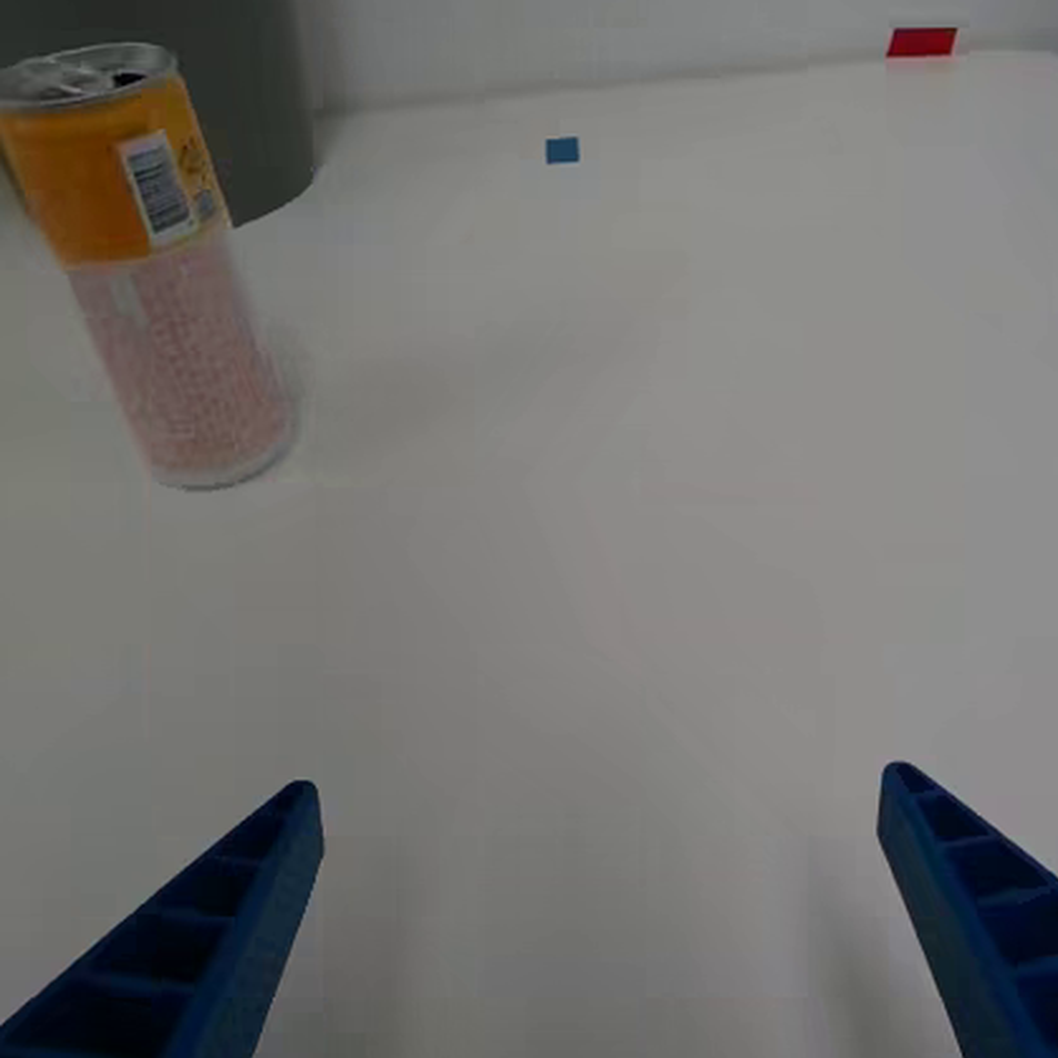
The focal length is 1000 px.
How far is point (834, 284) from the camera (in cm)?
42.7
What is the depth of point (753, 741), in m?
0.248
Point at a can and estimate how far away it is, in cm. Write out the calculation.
Pixel: (165, 273)
Opposite edges: (71, 52), (217, 484)
Apparent size = sqrt((217 - 71)^2 + (484 - 52)^2) = 456 px
Physical size: about 13.7 cm
Depth = focal length * physical size / apparent size = 1000 * 13.7 / 456 = 30.0 cm
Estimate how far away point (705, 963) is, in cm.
20.6
